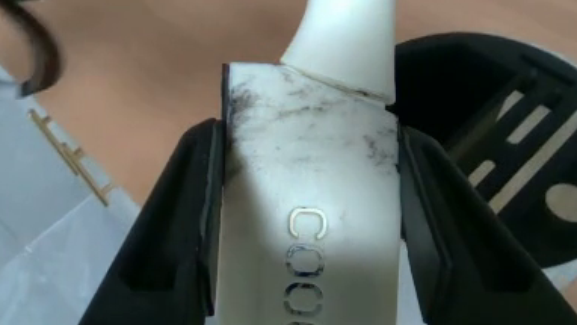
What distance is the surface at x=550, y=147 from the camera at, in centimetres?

25.0 cm

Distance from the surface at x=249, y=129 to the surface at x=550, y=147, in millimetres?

184 mm

